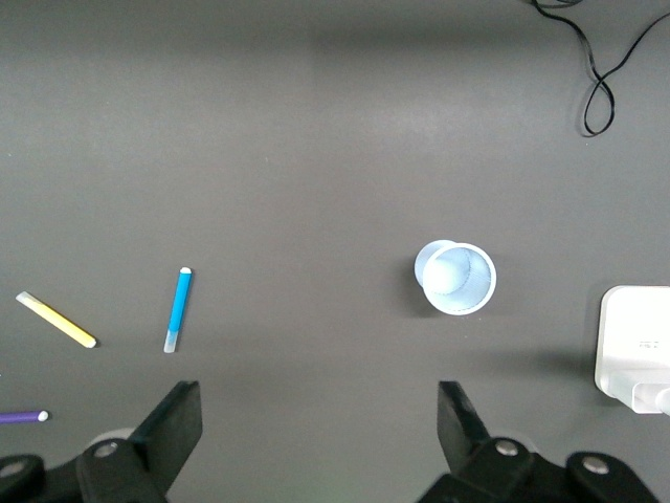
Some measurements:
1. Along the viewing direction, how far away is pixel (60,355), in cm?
62.7 centimetres.
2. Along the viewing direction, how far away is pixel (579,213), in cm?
57.9 centimetres.
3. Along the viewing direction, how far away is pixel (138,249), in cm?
60.3 centimetres.
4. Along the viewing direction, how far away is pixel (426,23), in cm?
55.3 centimetres.
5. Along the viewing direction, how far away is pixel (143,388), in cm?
63.0 centimetres.
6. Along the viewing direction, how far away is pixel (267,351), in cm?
61.7 centimetres.
